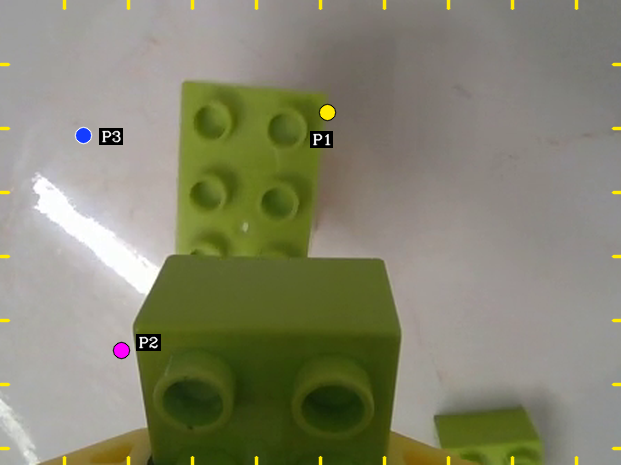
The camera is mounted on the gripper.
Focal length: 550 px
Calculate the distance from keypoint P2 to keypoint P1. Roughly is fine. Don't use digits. twelve centimetres
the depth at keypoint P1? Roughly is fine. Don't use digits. seventeen centimetres
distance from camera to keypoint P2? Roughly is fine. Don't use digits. twenty centimetres
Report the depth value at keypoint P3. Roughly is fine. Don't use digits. eighteen centimetres
